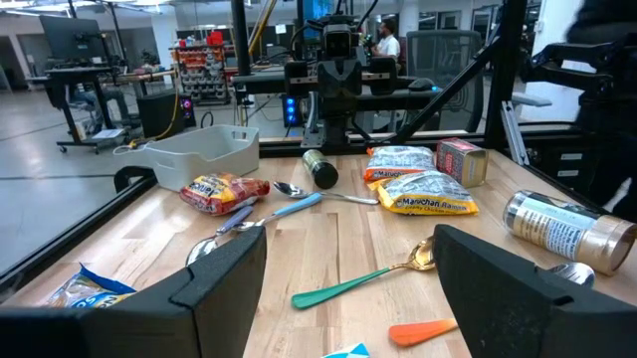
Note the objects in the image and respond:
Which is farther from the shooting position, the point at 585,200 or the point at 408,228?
the point at 585,200

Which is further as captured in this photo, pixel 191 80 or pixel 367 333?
pixel 191 80

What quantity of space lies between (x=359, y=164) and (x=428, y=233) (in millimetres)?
288

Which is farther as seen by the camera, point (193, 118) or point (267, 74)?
point (193, 118)

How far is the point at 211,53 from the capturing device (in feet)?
17.101

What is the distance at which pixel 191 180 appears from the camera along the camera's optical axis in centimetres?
56.3

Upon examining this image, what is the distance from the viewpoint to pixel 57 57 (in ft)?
11.455

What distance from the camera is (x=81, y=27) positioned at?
11.942 feet

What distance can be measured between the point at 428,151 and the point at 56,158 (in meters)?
4.656

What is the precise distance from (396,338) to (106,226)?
0.453 metres

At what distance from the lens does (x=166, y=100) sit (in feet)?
15.074

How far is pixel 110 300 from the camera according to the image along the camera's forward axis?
0.866 feet

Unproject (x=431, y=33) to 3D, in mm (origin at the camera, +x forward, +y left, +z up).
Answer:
(1729, -594, 805)

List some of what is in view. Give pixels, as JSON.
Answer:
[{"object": "seated person", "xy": [384, 44]}]

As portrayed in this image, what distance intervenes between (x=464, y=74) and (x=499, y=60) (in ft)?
0.241

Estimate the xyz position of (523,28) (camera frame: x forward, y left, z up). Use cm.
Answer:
(63.7, -40.3, 30.8)

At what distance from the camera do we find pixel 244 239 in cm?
9.3

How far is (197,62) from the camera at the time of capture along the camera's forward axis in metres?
5.173
